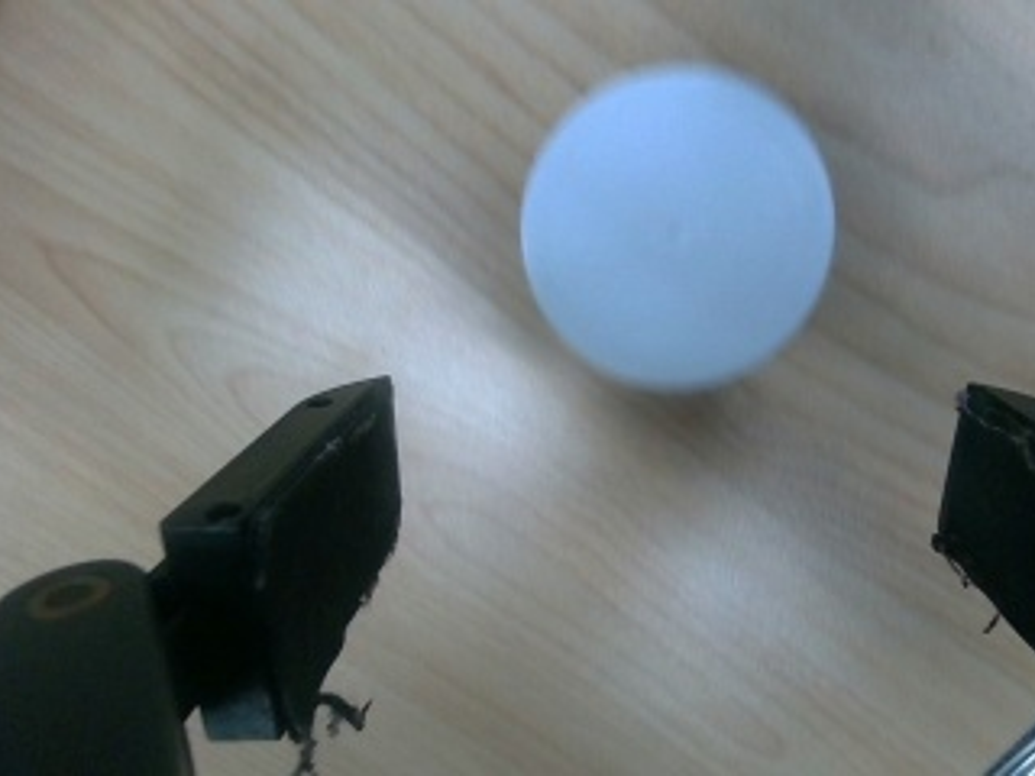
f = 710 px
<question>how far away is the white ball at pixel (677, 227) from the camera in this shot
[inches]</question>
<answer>3.5in</answer>
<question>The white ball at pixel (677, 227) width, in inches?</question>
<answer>1.6in</answer>
